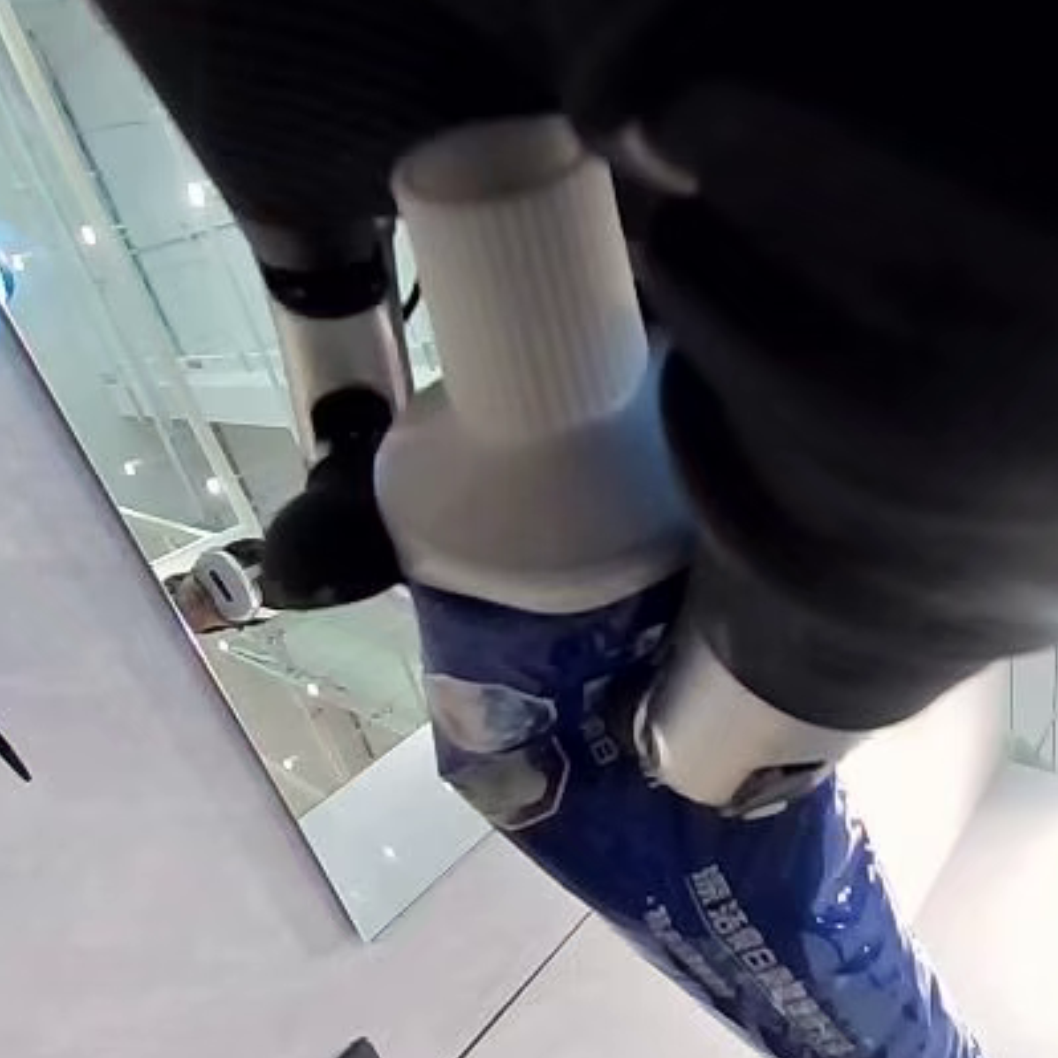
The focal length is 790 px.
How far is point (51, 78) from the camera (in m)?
0.443
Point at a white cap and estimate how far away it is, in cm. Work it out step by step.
Position in the image: (507, 205)
Edges: (486, 124), (564, 424)
Size in pixels = √((564 - 486)² + (424 - 124)²) = 310 px
True size ≈ 3.0 cm
Depth = focal length · true size / size in pixels = 790 · 3.0 / 310 = 7.6 cm
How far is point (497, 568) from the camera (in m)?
0.095
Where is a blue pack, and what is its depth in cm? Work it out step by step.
Position in the image: (767, 916)
Edges: (635, 943), (839, 787)
Size in pixels = √((839 - 635)² + (943 - 787)²) = 257 px
True size ≈ 3.9 cm
Depth = focal length · true size / size in pixels = 790 · 3.9 / 257 = 12.0 cm
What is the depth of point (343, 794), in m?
0.663
